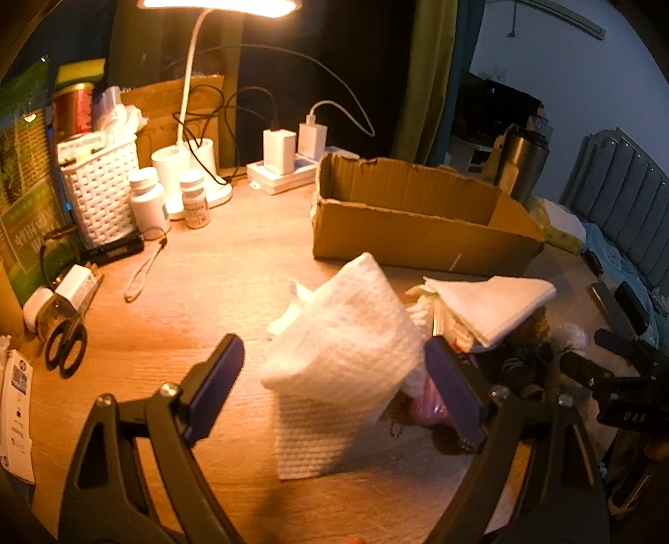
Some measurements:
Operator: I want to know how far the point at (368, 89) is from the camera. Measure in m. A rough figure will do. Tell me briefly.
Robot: The camera is separated from the point at (368, 89) by 0.75 meters.
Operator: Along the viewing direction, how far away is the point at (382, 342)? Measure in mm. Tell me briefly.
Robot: The camera sees the point at (382, 342) at a depth of 106 millimeters.
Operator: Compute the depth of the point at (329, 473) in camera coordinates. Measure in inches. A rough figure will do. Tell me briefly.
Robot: Measured from the camera, the point at (329, 473) is 5 inches away.
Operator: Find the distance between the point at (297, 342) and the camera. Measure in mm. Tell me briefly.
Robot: The camera is separated from the point at (297, 342) by 123 millimeters.
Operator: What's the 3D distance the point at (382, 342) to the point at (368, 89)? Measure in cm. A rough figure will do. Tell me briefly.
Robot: Measured point to point, the point at (382, 342) and the point at (368, 89) are 95 centimeters apart.
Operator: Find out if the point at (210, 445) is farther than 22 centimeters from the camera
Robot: No.
